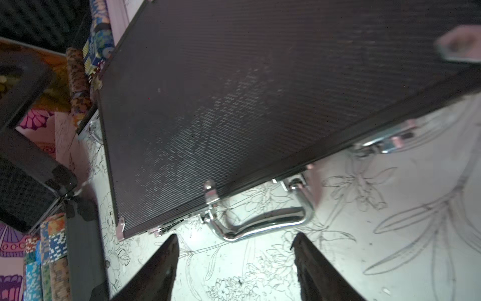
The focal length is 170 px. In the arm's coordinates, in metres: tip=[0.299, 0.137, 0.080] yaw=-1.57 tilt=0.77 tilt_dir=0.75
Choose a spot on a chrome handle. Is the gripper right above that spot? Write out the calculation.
Chrome handle: pixel (269, 222)
Where the gripper would land: (280, 211)
Error right in the picture ≈ -0.010 m
Error up in the picture ≈ -0.010 m
Picture right, in the arm's axes = (cos(yaw), sin(yaw)) = (cos(-1.57), sin(-1.57)) = (0.001, -1.000)
Picture up, in the arm's axes = (-sin(yaw), cos(yaw)) = (1.000, 0.001)
Move = error right · picture right + error up · picture up = -0.010 · (0.001, -1.000) + (-0.010) · (1.000, 0.001) = (-0.010, 0.010) m
New position = tip + move = (0.299, 0.137) + (-0.010, 0.010) = (0.289, 0.147) m
Distance to move = √((-0.010)² + 0.010²) = 0.014 m
Lined up (within 0.02 m)? 0.014 < 0.02, so yes
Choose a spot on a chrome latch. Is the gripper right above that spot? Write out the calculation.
Chrome latch: pixel (384, 142)
Where the gripper would land: (280, 211)
Error right in the picture ≈ 0.070 m
Error up in the picture ≈ 0.053 m
Picture right, in the arm's axes = (cos(yaw), sin(yaw)) = (cos(-1.57), sin(-1.57)) = (0.001, -1.000)
Picture up, in the arm's axes = (-sin(yaw), cos(yaw)) = (1.000, 0.001)
Move = error right · picture right + error up · picture up = 0.070 · (0.001, -1.000) + 0.053 · (1.000, 0.001) = (0.053, -0.070) m
New position = tip + move = (0.299, 0.137) + (0.053, -0.070) = (0.352, 0.067) m
Distance to move = √(0.053² + (-0.070)²) = 0.088 m
Lined up (within 0.02 m)? 0.088 ≥ 0.02, so no
